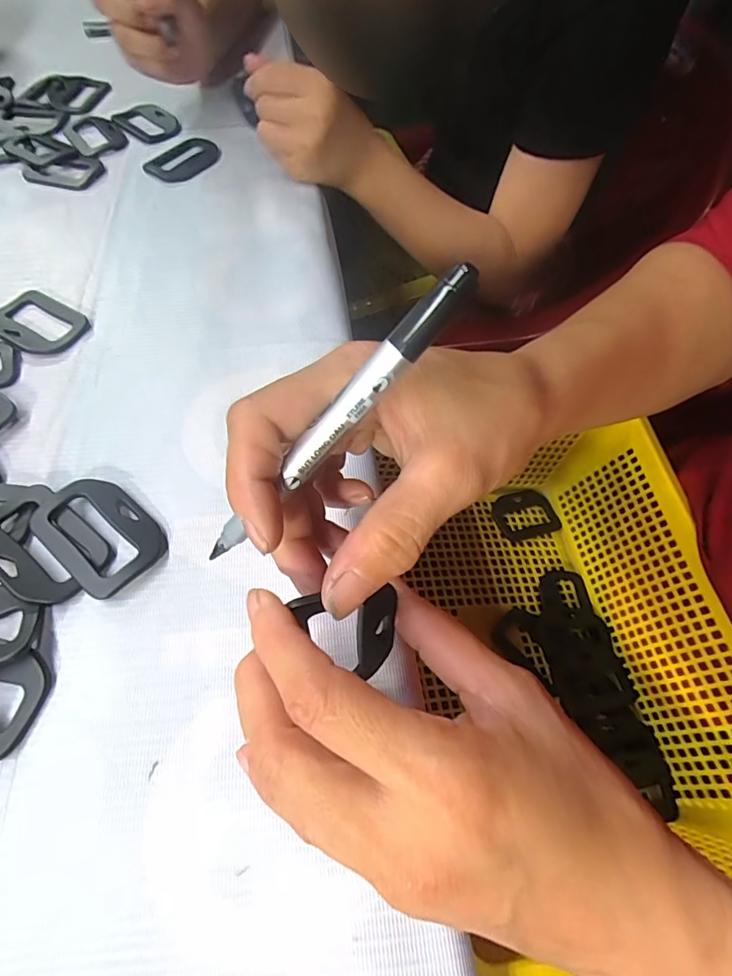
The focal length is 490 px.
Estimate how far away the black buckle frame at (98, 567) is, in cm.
23.1
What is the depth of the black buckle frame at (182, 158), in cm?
40.5
